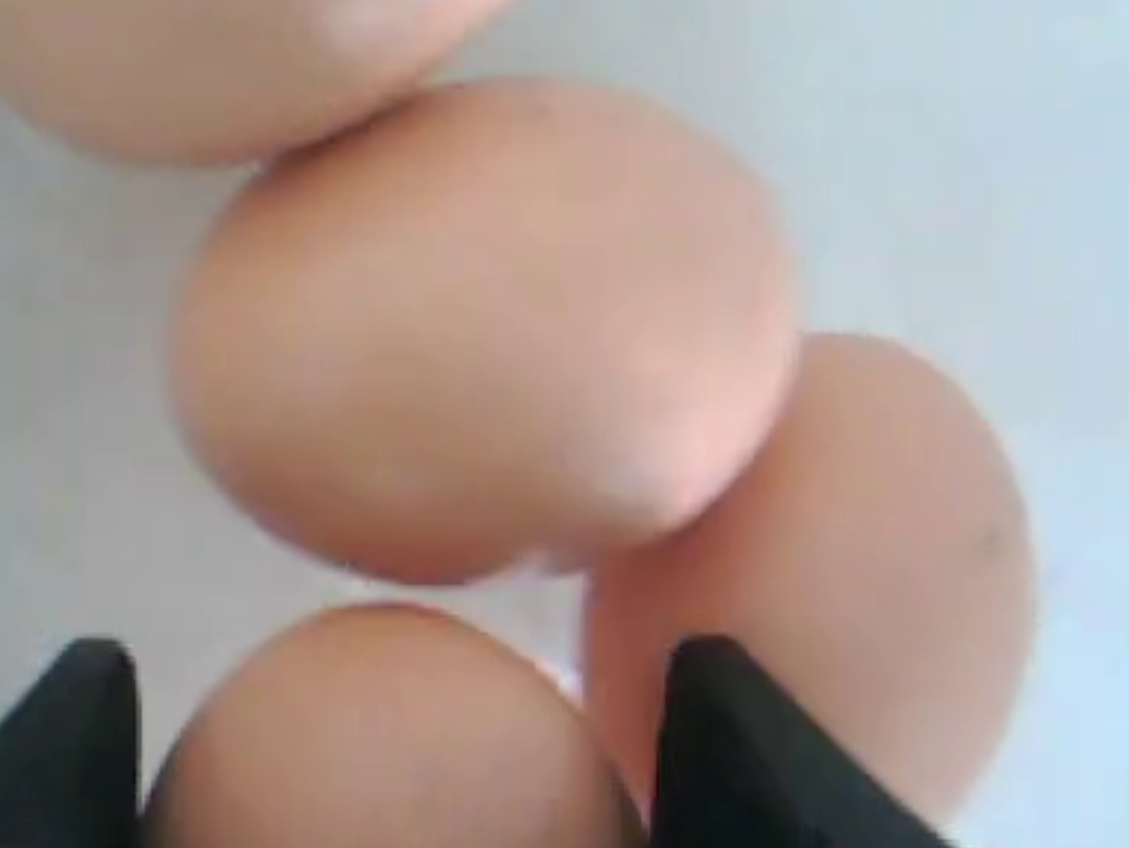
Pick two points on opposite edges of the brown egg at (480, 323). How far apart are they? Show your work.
Actual size ≈ 3.6 cm
Edge pixels: (449, 91), (513, 565)
Apparent size = √((513 − 449)² + (565 − 91)²) = 478 px
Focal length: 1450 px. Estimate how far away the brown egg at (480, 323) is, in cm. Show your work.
Distance = focal length × actual size ÷ apparent size = 1450 × 3.6 ÷ 478 = 10.9 cm
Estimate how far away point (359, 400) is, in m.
0.102
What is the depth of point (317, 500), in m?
0.106
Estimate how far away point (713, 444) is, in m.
0.108
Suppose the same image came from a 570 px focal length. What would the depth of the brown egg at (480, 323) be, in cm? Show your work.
Distance = focal length × actual size ÷ apparent size = 570 × 3.6 ÷ 478 = 4.3 cm
